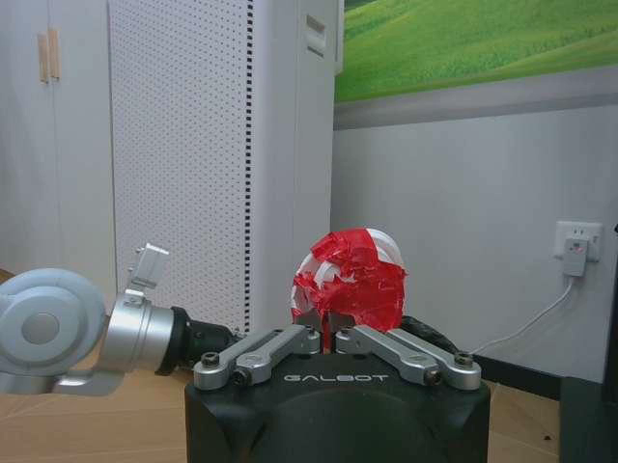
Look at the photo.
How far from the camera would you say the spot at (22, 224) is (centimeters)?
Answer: 160.9 cm.
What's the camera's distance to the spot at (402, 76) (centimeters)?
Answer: 108.0 cm.
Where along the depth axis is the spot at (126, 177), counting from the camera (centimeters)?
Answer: 102.0 cm.
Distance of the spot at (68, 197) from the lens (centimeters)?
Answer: 132.7 cm.
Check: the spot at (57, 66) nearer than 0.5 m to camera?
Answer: No.
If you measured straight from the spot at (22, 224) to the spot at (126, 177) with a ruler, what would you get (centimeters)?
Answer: 94.3 cm.
